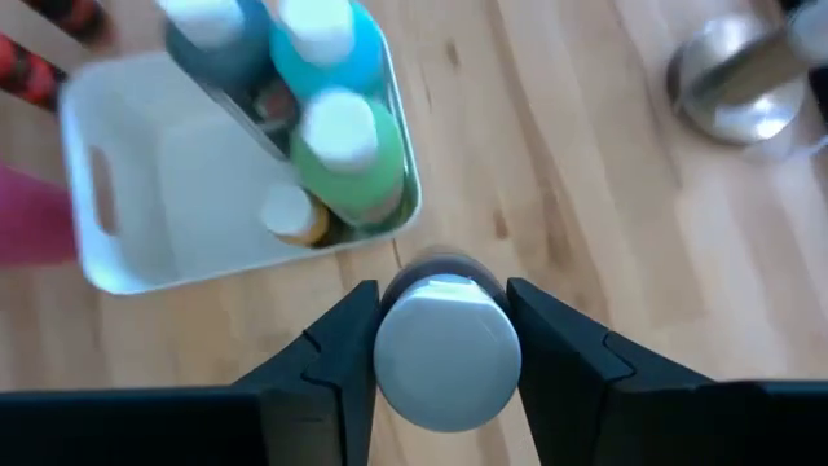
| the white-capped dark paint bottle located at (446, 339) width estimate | 2.8 centimetres. |
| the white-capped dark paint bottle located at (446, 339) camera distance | 8.0 centimetres. |
